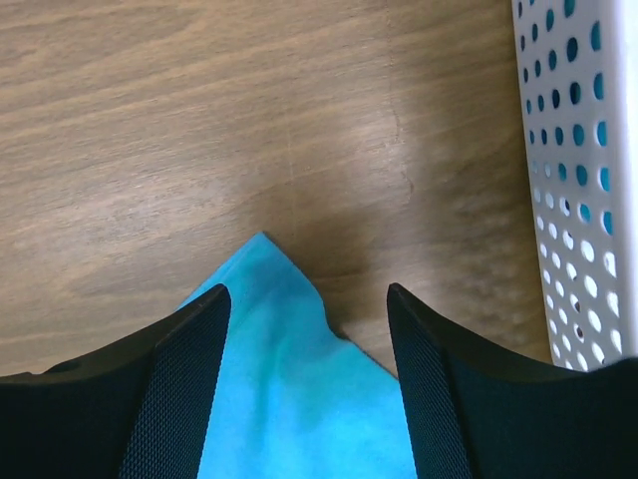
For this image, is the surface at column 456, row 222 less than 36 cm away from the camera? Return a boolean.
true
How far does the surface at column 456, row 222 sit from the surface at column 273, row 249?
8.0 cm
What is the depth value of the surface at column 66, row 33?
15.0 cm
